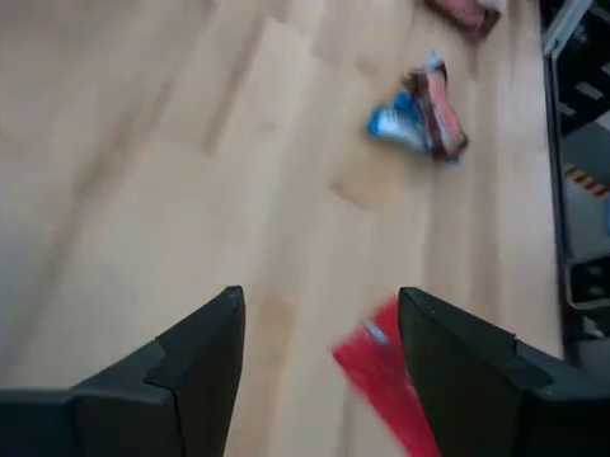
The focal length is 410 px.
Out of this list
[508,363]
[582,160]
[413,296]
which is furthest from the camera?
[582,160]

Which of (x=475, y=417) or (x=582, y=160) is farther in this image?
(x=582, y=160)

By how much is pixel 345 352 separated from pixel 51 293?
0.176 m

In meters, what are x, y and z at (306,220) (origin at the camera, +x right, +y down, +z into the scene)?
(0.001, -0.006, 0.293)

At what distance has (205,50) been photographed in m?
0.312

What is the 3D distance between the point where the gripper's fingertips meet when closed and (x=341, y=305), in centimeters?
17.3

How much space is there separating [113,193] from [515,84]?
0.435 m

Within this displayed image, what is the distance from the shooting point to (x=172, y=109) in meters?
0.283

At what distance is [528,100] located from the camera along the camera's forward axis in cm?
46.2

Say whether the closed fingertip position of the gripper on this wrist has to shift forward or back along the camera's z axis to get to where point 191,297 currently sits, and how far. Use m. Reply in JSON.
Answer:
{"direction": "forward", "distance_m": 0.132}

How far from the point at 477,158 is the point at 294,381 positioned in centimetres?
27.2

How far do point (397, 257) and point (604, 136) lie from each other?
2461 millimetres

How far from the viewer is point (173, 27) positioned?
0.308 metres

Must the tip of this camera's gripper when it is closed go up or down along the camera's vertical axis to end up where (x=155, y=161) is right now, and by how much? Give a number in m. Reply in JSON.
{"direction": "up", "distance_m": 0.063}

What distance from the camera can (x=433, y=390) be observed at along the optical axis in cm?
8.7

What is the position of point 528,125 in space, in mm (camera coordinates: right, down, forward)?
(236, -110, 445)

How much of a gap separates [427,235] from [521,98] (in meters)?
0.240

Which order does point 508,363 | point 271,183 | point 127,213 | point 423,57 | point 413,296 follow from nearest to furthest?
1. point 508,363
2. point 413,296
3. point 127,213
4. point 271,183
5. point 423,57

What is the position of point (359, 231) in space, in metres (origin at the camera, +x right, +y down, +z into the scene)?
(0.039, 0.002, 0.307)

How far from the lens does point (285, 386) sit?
24.5cm

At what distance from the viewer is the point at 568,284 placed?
0.357 metres

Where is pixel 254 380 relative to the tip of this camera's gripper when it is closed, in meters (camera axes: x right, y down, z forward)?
(-0.034, 0.069, 0.129)

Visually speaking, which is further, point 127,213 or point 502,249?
point 502,249

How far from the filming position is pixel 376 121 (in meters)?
0.339

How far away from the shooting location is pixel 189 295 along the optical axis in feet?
0.793

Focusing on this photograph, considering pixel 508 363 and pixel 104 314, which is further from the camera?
pixel 104 314

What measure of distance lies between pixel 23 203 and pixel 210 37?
0.611 feet
